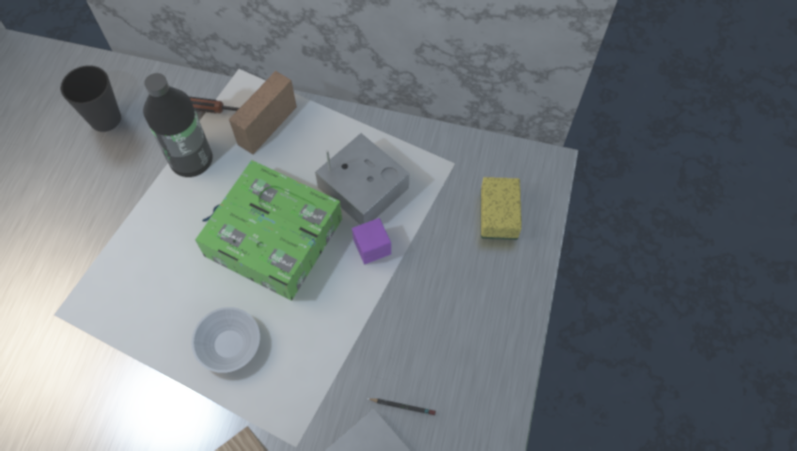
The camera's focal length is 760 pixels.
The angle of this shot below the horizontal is 64°.
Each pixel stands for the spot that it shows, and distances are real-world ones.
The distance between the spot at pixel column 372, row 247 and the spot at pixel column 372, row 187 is 0.097 metres.
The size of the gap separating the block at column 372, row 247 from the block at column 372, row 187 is 0.012 metres.
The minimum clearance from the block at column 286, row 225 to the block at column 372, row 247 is 0.032 metres.
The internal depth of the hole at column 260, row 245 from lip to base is 0.005 metres.
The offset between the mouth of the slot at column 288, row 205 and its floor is 0.006 metres.
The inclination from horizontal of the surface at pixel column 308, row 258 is 89°.
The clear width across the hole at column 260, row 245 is 0.011 metres.
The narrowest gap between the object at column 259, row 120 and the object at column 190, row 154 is 0.041 metres.
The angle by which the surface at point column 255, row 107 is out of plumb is 90°.
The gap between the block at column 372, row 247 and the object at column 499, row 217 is 0.138 metres.
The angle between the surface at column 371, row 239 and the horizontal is 0°.
